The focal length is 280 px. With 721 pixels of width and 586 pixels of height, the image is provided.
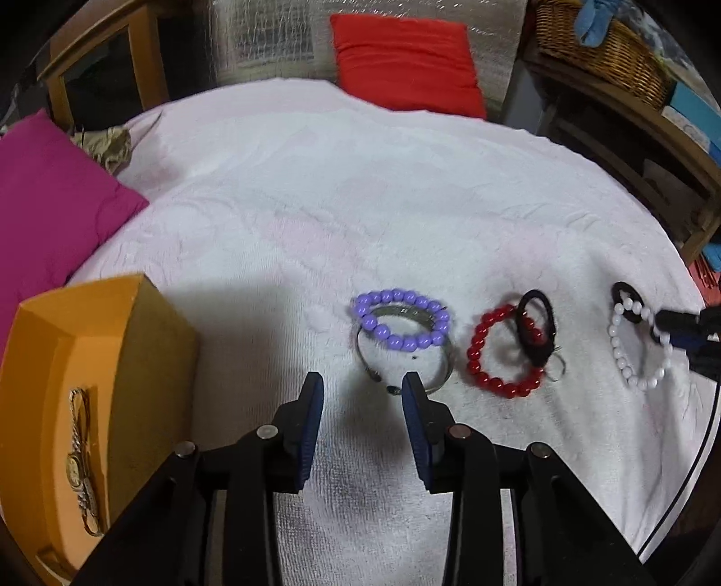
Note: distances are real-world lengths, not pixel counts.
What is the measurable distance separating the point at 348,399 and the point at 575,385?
149 mm

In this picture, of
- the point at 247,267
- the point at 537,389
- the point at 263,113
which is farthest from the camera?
the point at 263,113

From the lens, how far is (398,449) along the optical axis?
12.4 centimetres

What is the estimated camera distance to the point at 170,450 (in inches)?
3.86

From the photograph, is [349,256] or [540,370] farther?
[349,256]

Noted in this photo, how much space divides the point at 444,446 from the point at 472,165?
328 mm

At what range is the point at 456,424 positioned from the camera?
8.2 centimetres

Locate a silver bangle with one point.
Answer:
(444, 377)

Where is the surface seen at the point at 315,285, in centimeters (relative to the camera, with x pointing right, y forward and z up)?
(-2.9, 17.9, 1.6)

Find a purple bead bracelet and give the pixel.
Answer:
[401, 325]

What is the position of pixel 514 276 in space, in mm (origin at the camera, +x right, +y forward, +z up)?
(118, 187, 25)

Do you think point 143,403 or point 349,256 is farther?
point 349,256

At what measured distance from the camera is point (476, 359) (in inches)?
6.05

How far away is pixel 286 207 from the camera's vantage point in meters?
0.224

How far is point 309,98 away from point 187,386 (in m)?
0.441

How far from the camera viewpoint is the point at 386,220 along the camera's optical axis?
21.4 cm

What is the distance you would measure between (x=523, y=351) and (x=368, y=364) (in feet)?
0.333

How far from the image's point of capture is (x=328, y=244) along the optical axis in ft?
0.650

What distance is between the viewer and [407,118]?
0.403 meters

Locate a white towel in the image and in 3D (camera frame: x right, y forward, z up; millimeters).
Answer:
(316,203), at (-38, 229, 94)
